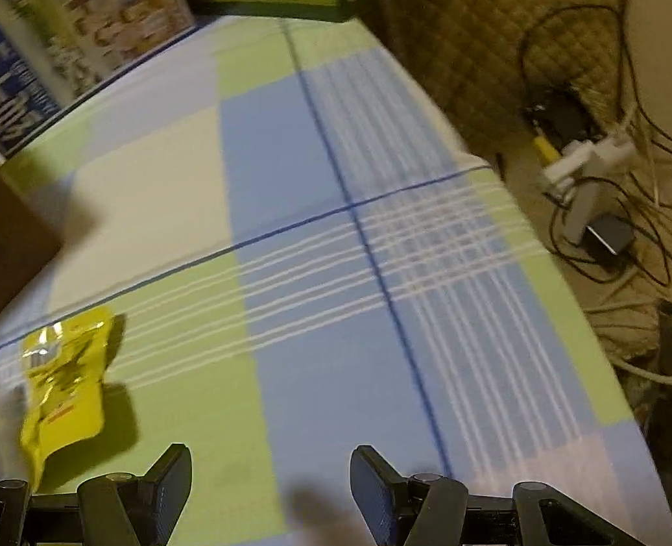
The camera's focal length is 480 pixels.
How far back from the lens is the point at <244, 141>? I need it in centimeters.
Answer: 35.8 cm
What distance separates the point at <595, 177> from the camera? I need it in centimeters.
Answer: 52.2 cm
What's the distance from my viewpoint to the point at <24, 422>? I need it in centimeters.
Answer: 24.6 cm
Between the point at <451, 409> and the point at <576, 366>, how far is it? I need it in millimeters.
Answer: 65 mm
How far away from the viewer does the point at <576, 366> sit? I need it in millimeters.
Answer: 206 mm
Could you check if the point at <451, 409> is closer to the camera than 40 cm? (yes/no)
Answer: yes
